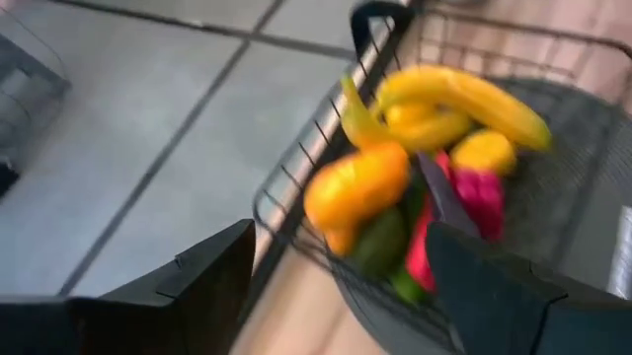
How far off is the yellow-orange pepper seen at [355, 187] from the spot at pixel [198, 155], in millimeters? I get 1560 mm.
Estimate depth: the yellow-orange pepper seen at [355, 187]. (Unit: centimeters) Around 29 cm.
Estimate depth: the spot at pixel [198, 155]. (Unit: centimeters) Roughly 170 cm.
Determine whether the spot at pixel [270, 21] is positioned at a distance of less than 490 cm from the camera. yep
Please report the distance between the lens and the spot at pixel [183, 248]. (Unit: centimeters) About 146 cm.
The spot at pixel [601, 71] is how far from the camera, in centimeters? Estimated at 38 cm.
